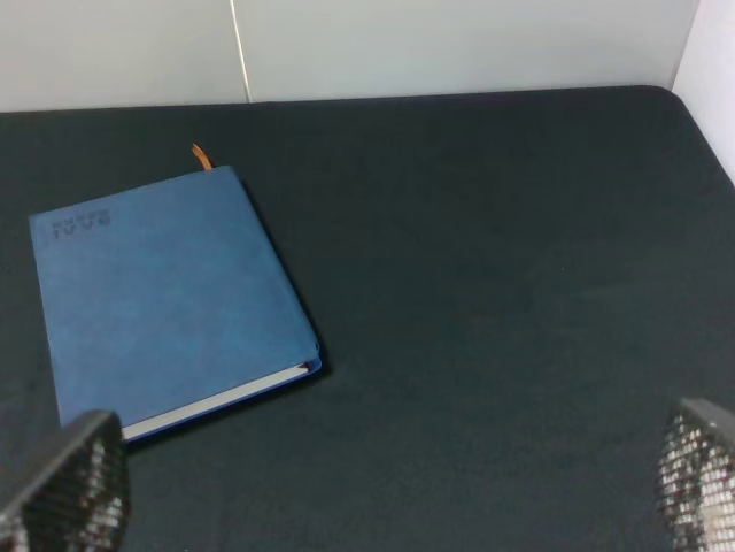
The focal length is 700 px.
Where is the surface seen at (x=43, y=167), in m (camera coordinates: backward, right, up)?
(-0.580, -0.268, 0.090)

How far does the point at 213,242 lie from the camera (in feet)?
1.63

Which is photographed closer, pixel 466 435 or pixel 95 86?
pixel 466 435

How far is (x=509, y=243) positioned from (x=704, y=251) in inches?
5.59

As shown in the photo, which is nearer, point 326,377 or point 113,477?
point 113,477

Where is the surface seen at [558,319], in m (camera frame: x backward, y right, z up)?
(-0.475, 0.128, -0.028)

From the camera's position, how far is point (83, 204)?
525mm

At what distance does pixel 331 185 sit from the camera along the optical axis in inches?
22.39

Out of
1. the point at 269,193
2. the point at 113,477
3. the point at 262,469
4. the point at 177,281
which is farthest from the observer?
the point at 269,193

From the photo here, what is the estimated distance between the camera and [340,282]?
49.7cm

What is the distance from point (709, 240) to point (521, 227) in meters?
0.14

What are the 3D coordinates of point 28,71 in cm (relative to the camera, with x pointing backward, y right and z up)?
(-63.6, -30.8, 18.5)

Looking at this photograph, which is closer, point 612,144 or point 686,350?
point 686,350

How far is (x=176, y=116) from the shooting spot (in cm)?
63.1

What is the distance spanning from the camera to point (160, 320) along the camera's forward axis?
0.45 meters

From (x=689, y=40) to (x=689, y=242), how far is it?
0.740 feet

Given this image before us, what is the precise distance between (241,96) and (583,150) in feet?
1.04

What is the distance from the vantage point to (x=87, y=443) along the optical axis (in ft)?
0.32

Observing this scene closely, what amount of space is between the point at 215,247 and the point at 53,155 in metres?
0.20

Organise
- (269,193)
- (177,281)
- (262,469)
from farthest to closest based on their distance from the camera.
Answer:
1. (269,193)
2. (177,281)
3. (262,469)

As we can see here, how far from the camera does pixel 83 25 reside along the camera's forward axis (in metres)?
0.61

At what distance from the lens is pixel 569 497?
15.31 inches

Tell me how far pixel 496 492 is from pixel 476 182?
269 millimetres
